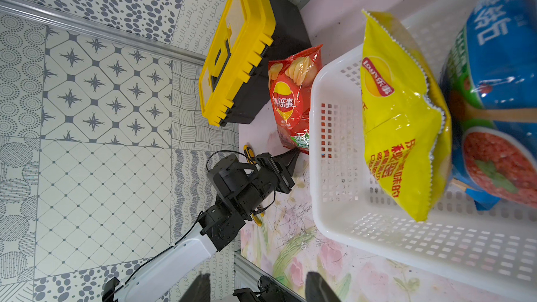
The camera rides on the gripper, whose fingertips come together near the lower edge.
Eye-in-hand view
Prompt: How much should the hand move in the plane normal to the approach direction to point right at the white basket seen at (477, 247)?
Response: Move 24.2 cm to the right and 8.0 cm down.

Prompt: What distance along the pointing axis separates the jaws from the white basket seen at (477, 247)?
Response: Something like 9.9 cm.

